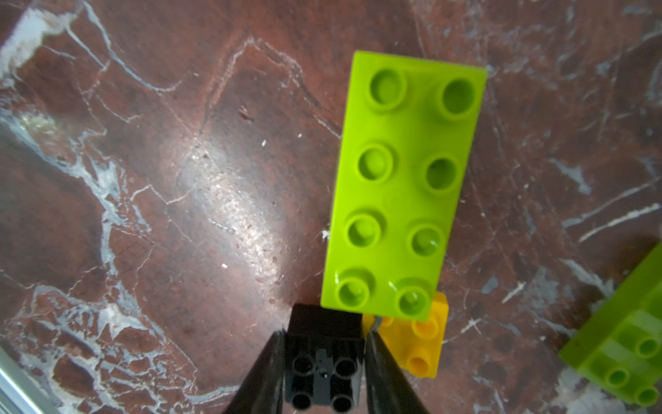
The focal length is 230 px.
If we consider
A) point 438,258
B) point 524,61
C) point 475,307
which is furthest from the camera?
point 475,307

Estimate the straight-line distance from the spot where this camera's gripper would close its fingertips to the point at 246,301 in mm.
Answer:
42

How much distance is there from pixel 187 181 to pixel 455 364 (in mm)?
150

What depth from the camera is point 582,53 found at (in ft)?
0.282

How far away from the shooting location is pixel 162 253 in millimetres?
109

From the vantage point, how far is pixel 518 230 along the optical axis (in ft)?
0.327

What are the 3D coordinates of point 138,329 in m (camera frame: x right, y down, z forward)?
(-0.094, 0.058, 0.118)

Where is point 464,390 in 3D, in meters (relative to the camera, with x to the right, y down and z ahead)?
(0.071, 0.086, 0.117)

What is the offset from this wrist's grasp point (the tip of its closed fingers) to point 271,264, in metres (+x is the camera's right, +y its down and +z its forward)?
(-0.025, -0.026, 0.012)

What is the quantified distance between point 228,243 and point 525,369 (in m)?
0.154

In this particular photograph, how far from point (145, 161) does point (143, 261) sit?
0.144 feet

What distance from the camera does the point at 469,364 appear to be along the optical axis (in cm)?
11.4

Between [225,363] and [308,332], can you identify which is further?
[225,363]

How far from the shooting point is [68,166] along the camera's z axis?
102mm

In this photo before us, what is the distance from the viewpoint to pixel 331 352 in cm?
8.9

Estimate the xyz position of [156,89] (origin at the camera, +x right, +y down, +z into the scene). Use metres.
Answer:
(-0.068, -0.045, 0.095)

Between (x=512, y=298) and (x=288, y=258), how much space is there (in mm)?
104

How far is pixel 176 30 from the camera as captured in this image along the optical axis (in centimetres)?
9.0

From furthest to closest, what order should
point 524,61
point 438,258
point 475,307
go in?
point 475,307, point 524,61, point 438,258

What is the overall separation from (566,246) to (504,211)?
0.032 meters

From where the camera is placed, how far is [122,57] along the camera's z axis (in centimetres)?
9.3

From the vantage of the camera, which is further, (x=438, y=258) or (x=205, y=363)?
(x=205, y=363)

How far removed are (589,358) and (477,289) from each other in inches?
2.05

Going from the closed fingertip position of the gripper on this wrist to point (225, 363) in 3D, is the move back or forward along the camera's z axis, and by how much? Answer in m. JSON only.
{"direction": "forward", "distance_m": 0.024}

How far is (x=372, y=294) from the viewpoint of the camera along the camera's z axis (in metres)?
0.066

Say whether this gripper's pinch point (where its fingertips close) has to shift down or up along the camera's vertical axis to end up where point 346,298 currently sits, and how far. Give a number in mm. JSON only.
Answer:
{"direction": "up", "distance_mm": 27}
